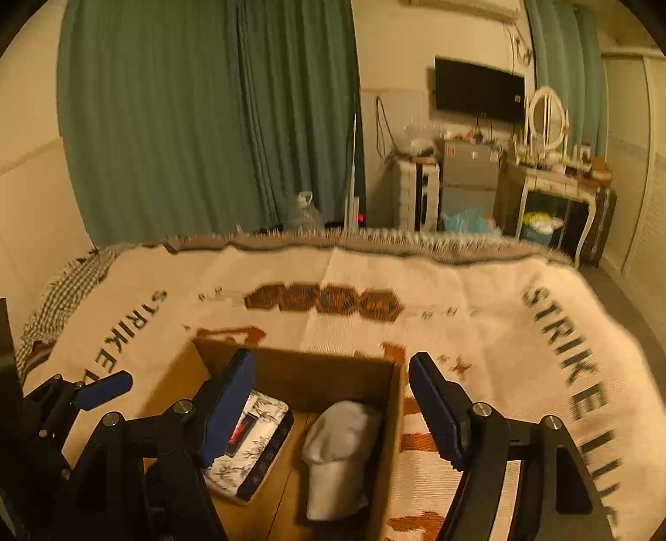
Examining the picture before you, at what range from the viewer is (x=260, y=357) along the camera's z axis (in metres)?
0.239

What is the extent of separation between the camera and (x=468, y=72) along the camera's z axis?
130.8 centimetres

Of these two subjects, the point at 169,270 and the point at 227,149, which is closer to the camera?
the point at 169,270

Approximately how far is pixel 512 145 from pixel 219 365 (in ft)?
7.056

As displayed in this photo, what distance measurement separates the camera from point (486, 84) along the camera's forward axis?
1.322 metres

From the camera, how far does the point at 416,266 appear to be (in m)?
0.476

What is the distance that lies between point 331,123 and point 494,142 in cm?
122.3

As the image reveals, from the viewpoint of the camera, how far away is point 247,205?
6.588ft

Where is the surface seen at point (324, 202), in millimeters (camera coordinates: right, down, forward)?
(-65, -549, 2140)

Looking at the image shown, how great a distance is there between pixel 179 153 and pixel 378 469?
5.136ft

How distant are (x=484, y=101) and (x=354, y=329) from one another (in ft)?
6.424

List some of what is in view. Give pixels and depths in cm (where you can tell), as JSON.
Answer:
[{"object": "oval mirror", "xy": [547, 117]}, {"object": "wall tv", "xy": [480, 91], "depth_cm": 136.8}, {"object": "cardboard box", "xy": [386, 427]}, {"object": "floral tissue pack", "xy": [264, 440], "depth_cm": 20.5}, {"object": "blanket lettering", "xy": [565, 339]}, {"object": "dressing table", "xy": [556, 182]}]

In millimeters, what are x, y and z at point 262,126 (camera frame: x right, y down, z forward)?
(-556, -1143, 1861)

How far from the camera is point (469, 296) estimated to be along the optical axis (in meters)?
0.392

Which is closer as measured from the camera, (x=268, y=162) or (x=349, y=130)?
(x=349, y=130)

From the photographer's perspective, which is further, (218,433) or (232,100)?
(232,100)

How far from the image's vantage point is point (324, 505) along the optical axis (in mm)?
159

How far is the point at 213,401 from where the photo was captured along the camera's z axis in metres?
0.078
